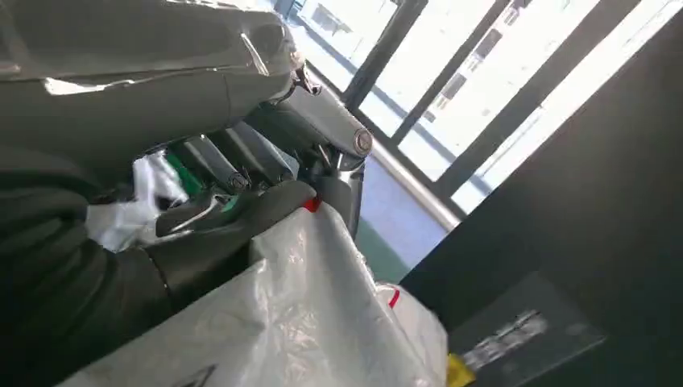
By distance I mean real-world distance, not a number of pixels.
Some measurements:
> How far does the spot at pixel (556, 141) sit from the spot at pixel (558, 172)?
1.7 cm
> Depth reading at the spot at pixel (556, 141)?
18.7 cm
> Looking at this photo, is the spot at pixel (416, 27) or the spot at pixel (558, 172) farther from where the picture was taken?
the spot at pixel (416, 27)
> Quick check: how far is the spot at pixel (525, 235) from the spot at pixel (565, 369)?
8.1 cm
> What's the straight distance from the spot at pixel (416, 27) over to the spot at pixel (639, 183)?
292.4 cm
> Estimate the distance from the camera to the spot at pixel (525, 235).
19.4 cm
